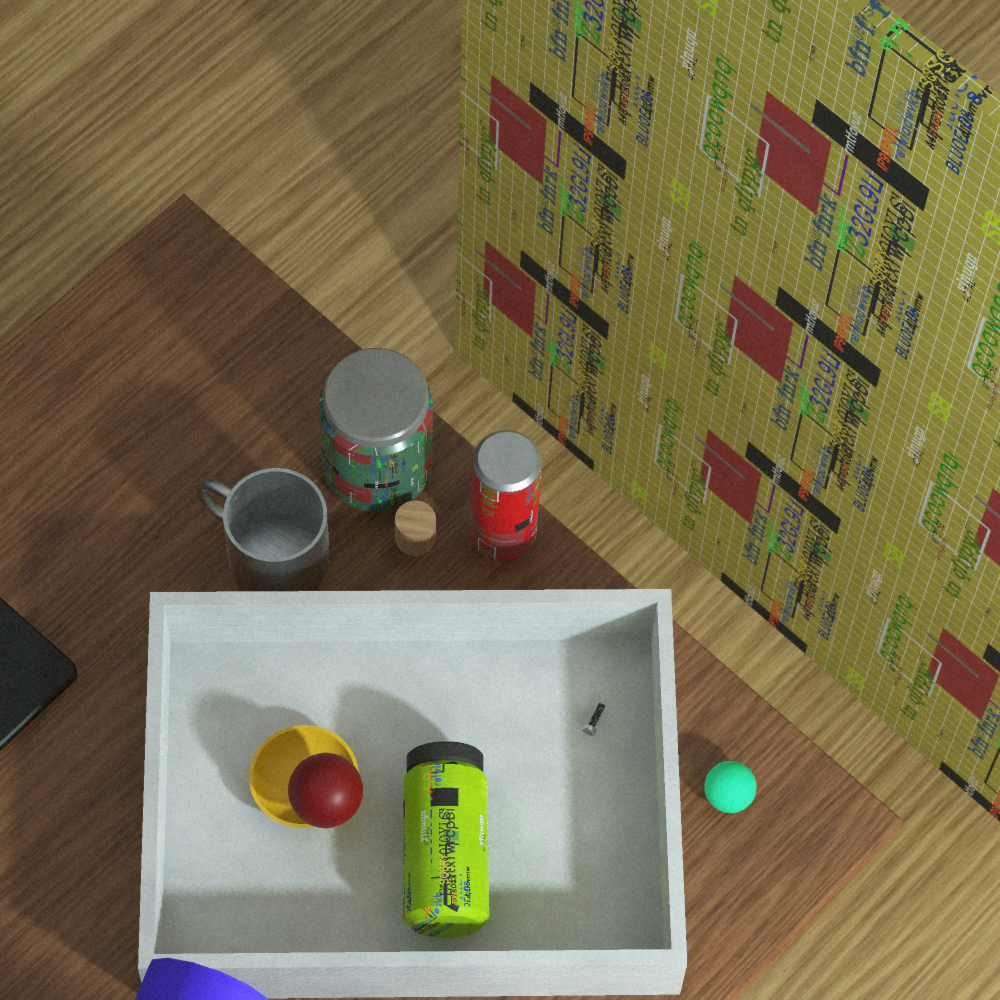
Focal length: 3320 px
Query: Can you estimate how far the jar at [445, 840] is from the mug at [272, 529] (m)? Reply in plain English.
Result: In the real scene, the mug at [272, 529] and the jar at [445, 840] are separated by 0.32 m, point to point.
Query: Which of these two is further from the camera: the ball at [325, 790], the spot at [359, 340]? Reply in plain English.
Result: Depth comparison of the ball at [325, 790] and the spot at [359, 340]: the farther is the spot at [359, 340].
Query: Camera-to-spot at [759, 159] range (m)? Reply in plain English.
Result: The distance between the camera and the spot at [759, 159] comes out to 2.78 m.
Query: Which sits in front relative to the camera, the spot at [183, 989] or the jar at [445, 840]? Reply in plain English.
Result: For the spot at [183, 989] versus the jar at [445, 840], closer to the camera is the spot at [183, 989].
Query: Is the mug at [272, 529] more distant from the camera than 1.7 m? Reply YES or NO.
Result: YES.
Query: Looking at this photo, is the spot at [664, 859] farther from the camera than the spot at [439, 390]? Reply YES or NO.
Result: NO.
Query: Depth reading at the spot at [290, 616] (m)? Reply in plain English.
Result: Relative to the camera, the spot at [290, 616] sits at a depth of 2.56 m.
Query: how far the ball at [325, 790] from the spot at [401, 390]
I need it in m. Reply in plain English.
Result: The distance of the ball at [325, 790] from the spot at [401, 390] is about 0.32 m.
